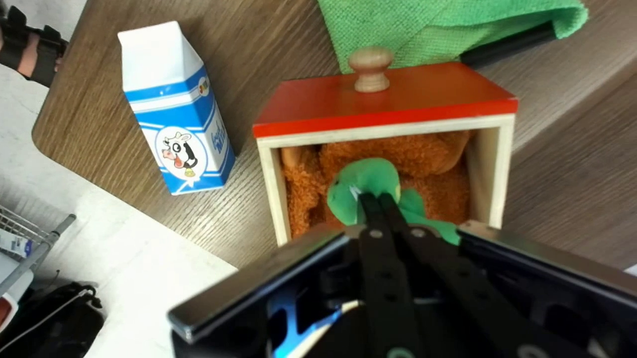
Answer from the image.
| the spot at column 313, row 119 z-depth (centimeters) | 17.1 |
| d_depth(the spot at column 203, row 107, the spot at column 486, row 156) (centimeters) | 4.7 |
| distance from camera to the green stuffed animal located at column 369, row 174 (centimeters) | 17.2 |
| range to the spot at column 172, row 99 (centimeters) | 21.7 |
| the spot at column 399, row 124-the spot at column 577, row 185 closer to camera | spot at column 399, row 124 |
